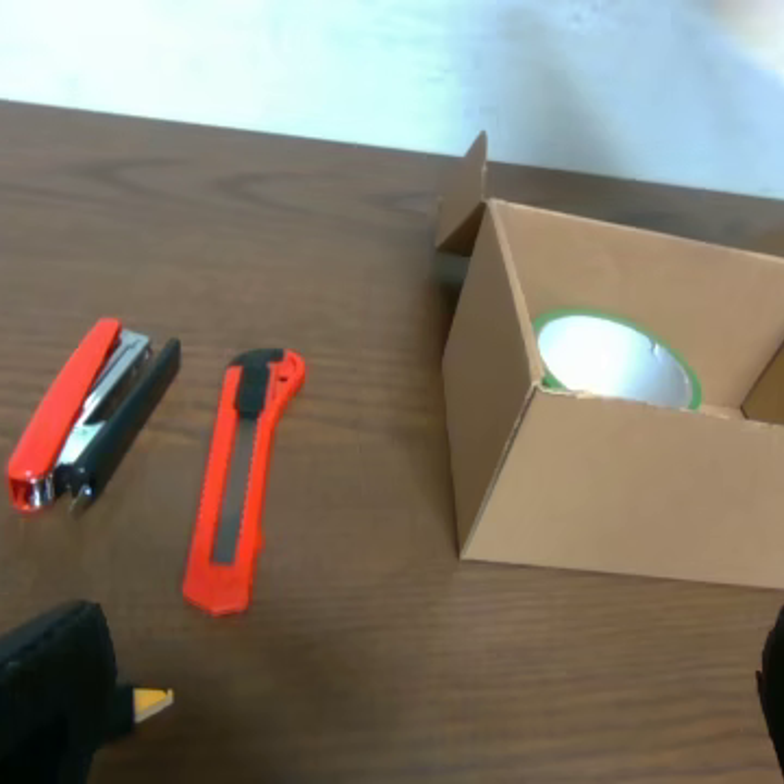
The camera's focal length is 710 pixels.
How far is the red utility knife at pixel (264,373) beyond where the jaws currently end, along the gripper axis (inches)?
9.4
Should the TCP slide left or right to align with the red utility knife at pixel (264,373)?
left
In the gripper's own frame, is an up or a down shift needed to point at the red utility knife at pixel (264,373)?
down
